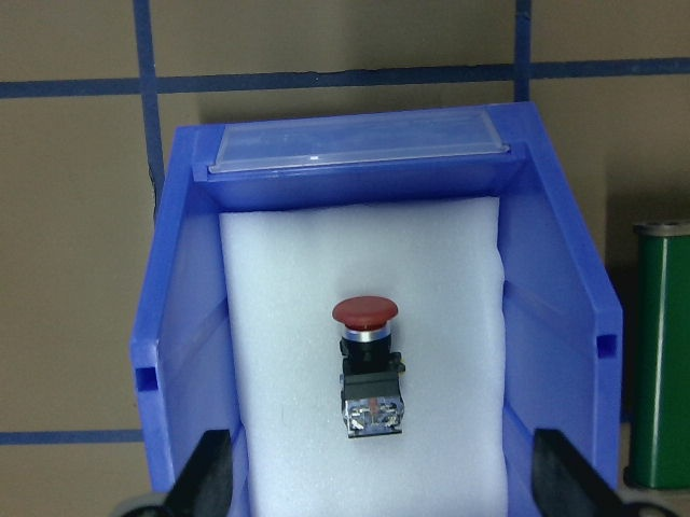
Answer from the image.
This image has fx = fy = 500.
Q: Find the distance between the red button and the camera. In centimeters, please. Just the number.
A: 27.7
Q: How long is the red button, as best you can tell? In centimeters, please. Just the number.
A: 3.6
